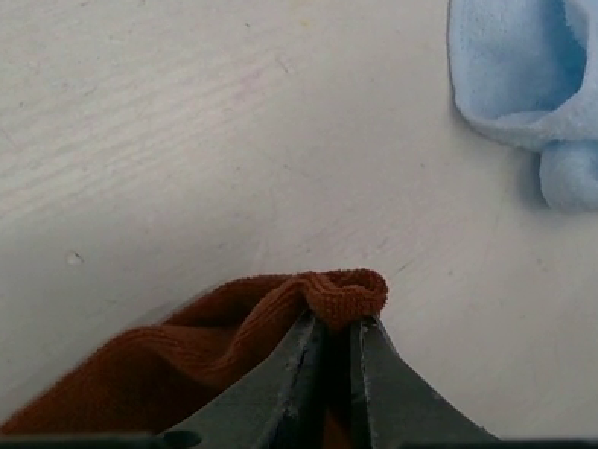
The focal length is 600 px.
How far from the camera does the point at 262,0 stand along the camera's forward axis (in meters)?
0.198

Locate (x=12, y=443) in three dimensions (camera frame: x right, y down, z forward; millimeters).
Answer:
(-16, 13, 36)

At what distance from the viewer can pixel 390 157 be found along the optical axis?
215 mm

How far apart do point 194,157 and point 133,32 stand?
4.1cm

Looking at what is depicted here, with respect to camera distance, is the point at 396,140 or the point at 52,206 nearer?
the point at 52,206

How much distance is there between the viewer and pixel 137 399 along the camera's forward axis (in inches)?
6.72

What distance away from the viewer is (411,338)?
0.713ft

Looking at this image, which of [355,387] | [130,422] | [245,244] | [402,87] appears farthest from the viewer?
[402,87]

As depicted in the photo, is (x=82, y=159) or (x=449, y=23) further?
(x=449, y=23)

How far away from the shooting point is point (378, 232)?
8.38 inches

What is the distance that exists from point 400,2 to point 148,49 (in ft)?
0.306

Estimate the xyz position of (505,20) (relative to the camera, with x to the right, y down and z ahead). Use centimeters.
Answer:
(8.1, -8.0, 22.2)

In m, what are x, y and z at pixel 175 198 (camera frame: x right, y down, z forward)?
(-0.037, -0.008, 0.189)

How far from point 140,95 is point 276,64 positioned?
45mm

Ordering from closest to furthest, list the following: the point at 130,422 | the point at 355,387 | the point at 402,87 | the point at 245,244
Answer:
the point at 355,387, the point at 130,422, the point at 245,244, the point at 402,87

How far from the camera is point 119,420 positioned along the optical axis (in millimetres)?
170

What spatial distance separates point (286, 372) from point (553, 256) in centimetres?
17.9

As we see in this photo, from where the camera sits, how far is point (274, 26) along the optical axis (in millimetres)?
200

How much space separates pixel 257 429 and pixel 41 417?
11.5cm

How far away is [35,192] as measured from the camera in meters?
0.176

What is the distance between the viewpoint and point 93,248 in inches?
7.14

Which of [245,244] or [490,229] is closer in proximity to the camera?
[245,244]

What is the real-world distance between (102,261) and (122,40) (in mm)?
66
